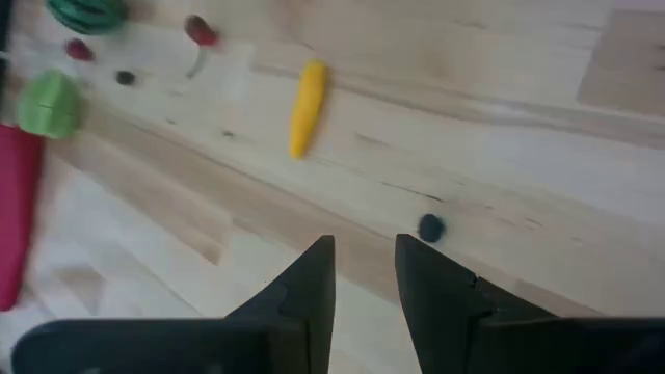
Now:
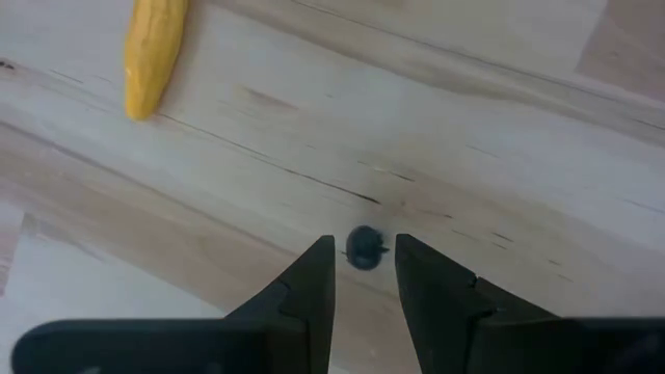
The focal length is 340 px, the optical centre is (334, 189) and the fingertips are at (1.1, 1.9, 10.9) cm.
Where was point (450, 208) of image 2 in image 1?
[491, 201]
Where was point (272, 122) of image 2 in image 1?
[375, 154]
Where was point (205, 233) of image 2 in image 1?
[334, 225]
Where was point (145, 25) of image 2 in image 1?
[304, 103]
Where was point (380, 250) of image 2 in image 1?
[441, 231]
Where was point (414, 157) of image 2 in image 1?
[464, 169]
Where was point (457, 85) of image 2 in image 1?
[494, 120]
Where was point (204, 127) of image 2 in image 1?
[334, 160]
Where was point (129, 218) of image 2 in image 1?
[290, 218]
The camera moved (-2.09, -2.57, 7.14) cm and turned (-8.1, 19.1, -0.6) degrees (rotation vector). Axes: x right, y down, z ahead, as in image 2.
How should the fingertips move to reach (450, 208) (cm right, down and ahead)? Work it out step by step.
In image 1: (491, 201)
Lens distortion: small
Corrected for the turn = (491, 201) rotated by (8.1, -19.1, 0.6) degrees = (368, 154)
Parallax in x = 368 - 450 = -82 px
Pixels from centre = 368 - 334 = 34 px
Depth = (focal length * move right - pixels from centre * move ahead) / parallax = (340 * (-2.09) - 34 * 7.14) / (-82) = (-710.6 - 242.76) / (-82) = -953.36 / (-82) = 11.6 cm
Right of the camera = (x - centre x) * depth / focal length = (450 - 334) * 11.6 / 340 = 4.0 cm
Down from the camera = (y - centre y) * depth / focal length = (208 - 189) * 11.6 / 340 = 0.6 cm
From the fingertips = (right, down, depth) - fingertips = (4.0, 0.6, 11.6) - (1.1, 1.9, 10.9) = (2.9, -1.3, 0.7) cm
Between the fingers? maybe
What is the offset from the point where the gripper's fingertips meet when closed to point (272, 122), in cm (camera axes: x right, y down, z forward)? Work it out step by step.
In image 1: (375, 154)
Lens distortion: small
Corrected for the turn = (375, 154) rotated by (8.1, -19.1, 0.6) degrees = (260, 103)
Parallax in y = 103 - 122 = -19 px
Pixels from centre = 103 - 189 = -86 px
Depth = (focal length * move down - pixels from centre * move ahead) / parallax = (340 * (-2.57) - (-86) * 7.14) / (-19) = (-873.8 - (-614.04)) / (-19) = -259.76 / (-19) = 13.7 cm
Right of the camera = (x - centre x) * depth / focal length = (272 - 334) * 13.7 / 340 = -2.5 cm
Down from the camera = (y - centre y) * depth / focal length = (122 - 189) * 13.7 / 340 = -2.7 cm
From the fingertips = (right, down, depth) - fingertips = (-2.5, -2.7, 13.7) - (1.1, 1.9, 10.9) = (-3.6, -4.6, 2.8) cm
Between the fingers? no
